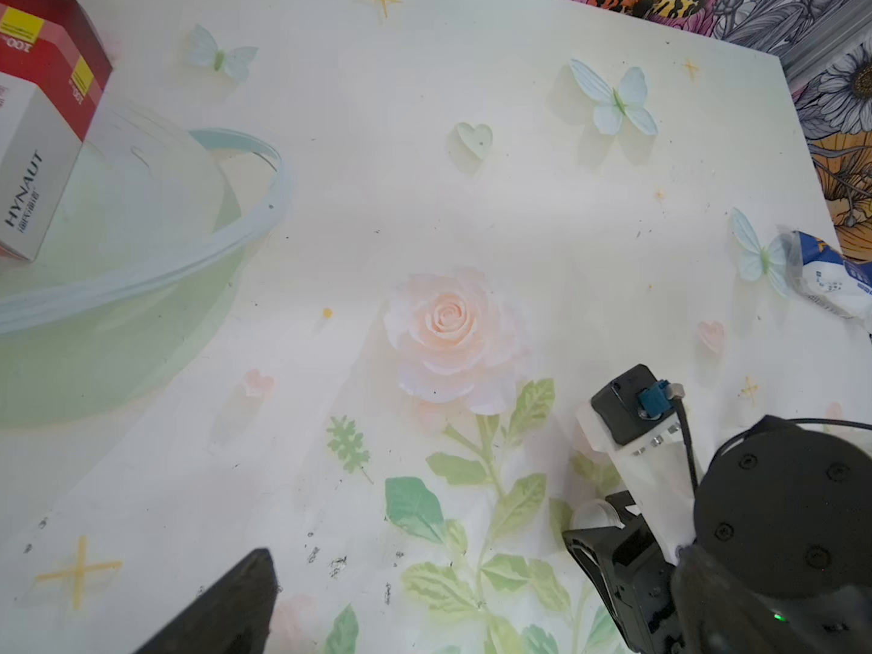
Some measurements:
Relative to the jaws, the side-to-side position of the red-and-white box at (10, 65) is 24 centimetres left.
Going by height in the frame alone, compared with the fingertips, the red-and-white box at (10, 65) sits higher.
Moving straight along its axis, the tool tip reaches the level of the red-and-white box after 18 centimetres.
